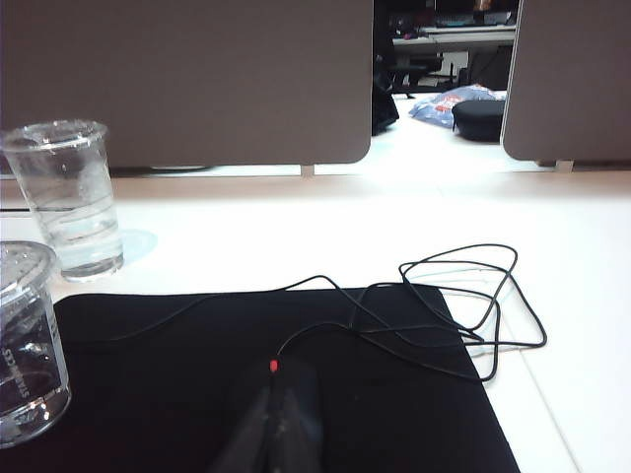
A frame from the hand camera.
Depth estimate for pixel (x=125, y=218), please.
Maybe 598 mm.
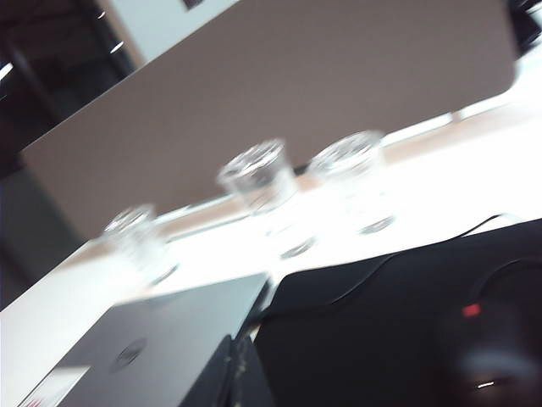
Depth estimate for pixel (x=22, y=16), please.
Maybe 3268 mm.
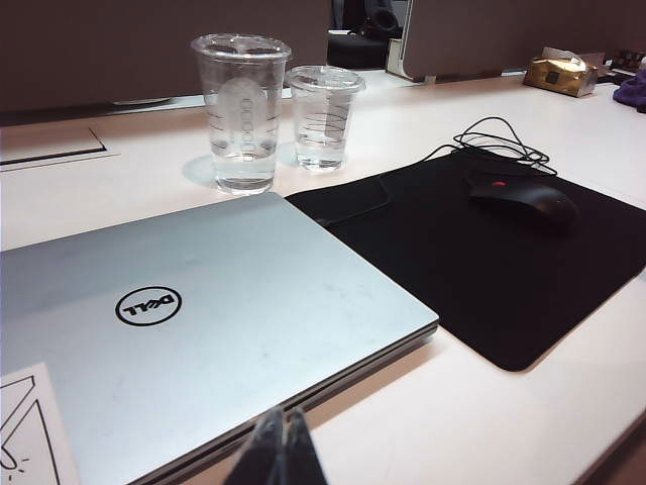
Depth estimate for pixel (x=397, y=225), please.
Maybe 458 mm.
